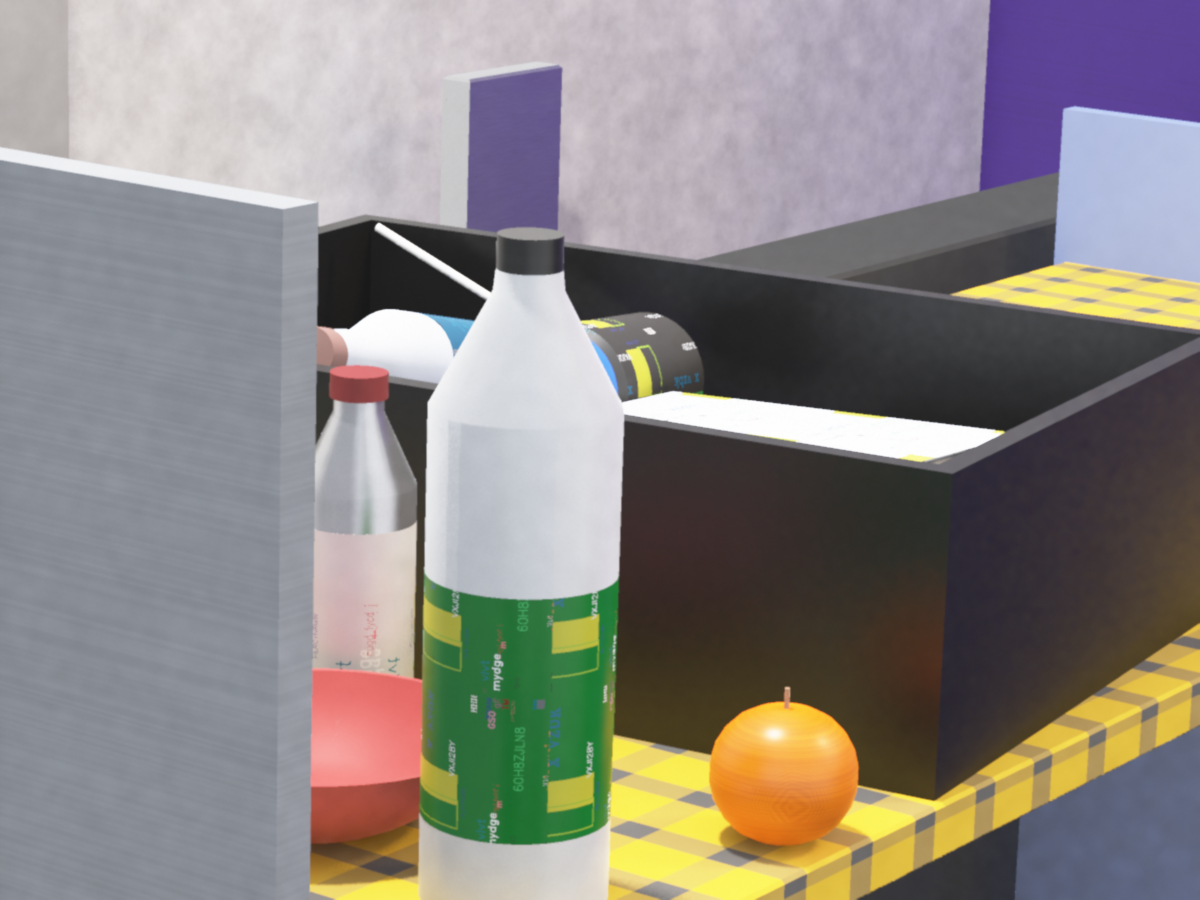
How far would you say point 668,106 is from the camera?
5.638 metres

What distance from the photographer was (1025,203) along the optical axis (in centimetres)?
346.0

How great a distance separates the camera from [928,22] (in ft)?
19.771

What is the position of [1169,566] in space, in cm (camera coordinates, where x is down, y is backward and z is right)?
(6.7, -213.7, 32.5)

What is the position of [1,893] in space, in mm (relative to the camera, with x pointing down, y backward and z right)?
(181, -1529, -245)

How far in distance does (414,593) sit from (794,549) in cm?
20.1

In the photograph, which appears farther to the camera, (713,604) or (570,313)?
(713,604)

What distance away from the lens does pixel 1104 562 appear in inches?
80.41

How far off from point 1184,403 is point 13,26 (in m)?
2.251

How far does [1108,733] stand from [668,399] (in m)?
0.347

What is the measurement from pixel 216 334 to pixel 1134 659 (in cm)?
85.0

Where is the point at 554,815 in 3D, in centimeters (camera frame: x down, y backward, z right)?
(16.4, -168.4, -2.0)

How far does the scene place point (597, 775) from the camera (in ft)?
5.565

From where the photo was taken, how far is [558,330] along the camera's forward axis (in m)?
1.651

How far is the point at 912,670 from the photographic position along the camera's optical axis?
1869 millimetres

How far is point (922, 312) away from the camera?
225.7 cm

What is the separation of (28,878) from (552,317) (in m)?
0.341

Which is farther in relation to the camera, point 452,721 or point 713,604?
point 713,604

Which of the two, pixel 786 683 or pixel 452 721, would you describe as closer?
pixel 452 721

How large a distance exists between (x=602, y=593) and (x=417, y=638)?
13.98 inches

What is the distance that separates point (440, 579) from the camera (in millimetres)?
1672
